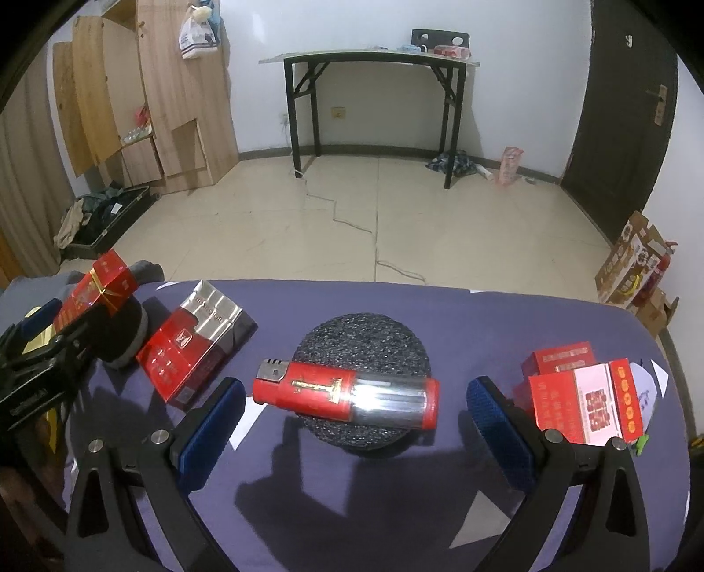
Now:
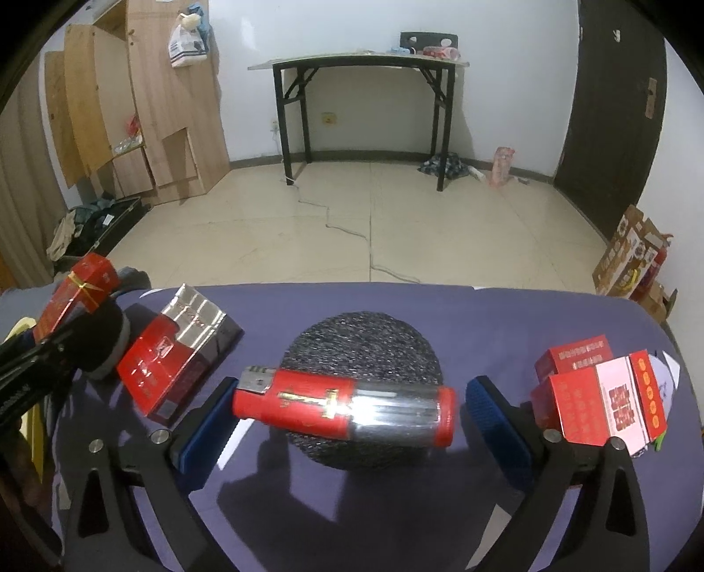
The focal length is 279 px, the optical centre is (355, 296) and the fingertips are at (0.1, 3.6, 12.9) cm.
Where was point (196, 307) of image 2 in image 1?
[214, 302]
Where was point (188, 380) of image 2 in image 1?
[205, 368]
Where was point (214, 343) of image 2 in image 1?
[230, 335]
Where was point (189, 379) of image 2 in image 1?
[207, 368]
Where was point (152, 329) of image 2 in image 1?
[171, 322]
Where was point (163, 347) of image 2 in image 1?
[182, 338]
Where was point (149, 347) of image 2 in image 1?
[168, 338]
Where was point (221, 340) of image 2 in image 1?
[237, 333]
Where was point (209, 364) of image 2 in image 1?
[225, 354]
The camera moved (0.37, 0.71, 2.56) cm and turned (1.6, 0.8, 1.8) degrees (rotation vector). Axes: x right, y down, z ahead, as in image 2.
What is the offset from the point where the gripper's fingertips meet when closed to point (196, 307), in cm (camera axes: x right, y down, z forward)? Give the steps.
Match in image 1: (214, 302)
Lens distortion: too large to triangulate
Depth ~ 15.6 cm
Right of the camera ~ -10.1 cm
Down from the camera ~ 0.7 cm
From the fingertips = (right, down, depth) - fingertips = (-10.1, 0.7, 15.6) - (0.1, 3.6, 12.9) = (-10.2, -2.9, 2.7) cm
Between the fingers? no
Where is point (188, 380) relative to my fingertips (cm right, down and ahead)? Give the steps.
Match in image 1: (205, 368)
Lens distortion: too large to triangulate
Depth ~ 13.6 cm
Right of the camera ~ -9.8 cm
Down from the camera ~ 4.9 cm
From the fingertips = (right, down, depth) - fingertips = (-9.8, 4.9, 13.6) - (0.1, 3.6, 12.9) = (-9.9, 1.3, 0.7) cm
Between the fingers? no
